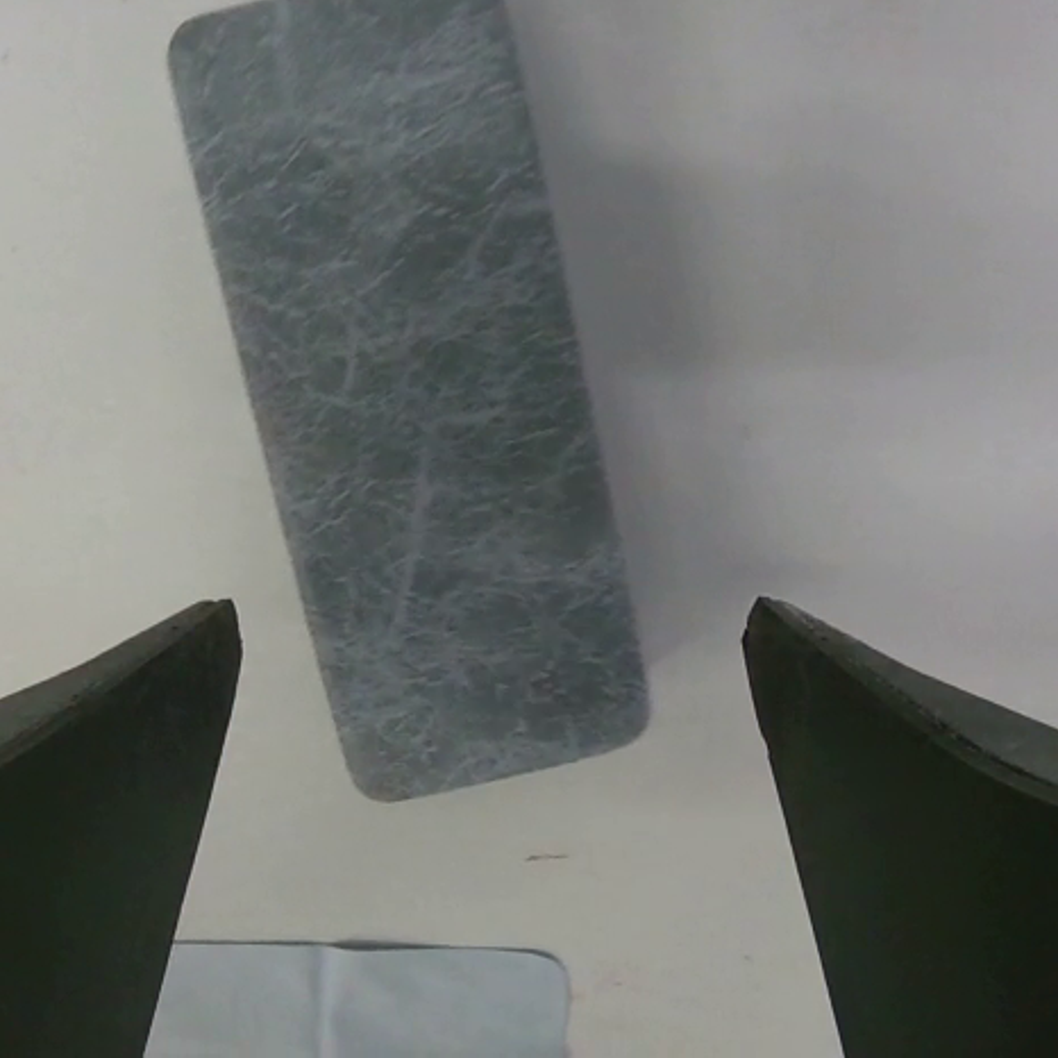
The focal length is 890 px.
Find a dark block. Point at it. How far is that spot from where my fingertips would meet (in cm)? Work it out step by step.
Where the fingertips would meet: at (488, 620), depth ~ 14.9 cm
Dark block: at (362, 144), depth ~ 17.1 cm
Ahead = object depth - fingertip depth = 17.1 - 14.9 = 2.2 cm
Right of the fingertips ~ -2.5 cm
Down from the fingertips ~ -9.0 cm
Total distance = sqrt(ahead**2 + right**2 + down**2) = sqrt(2.2**2 + (-2.5)**2 + (-9.0)**2) = 9.6 cm
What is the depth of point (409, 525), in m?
0.181
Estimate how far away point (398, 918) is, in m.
0.225
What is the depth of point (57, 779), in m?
0.090
